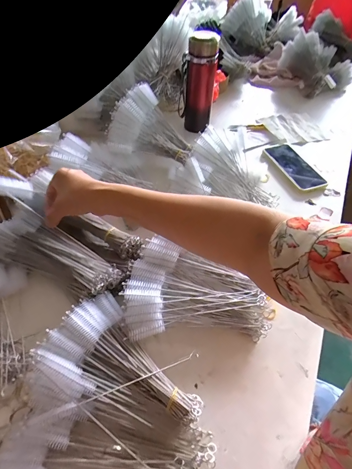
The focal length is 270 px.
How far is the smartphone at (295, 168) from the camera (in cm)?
62.7
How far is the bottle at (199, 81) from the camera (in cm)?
65.6
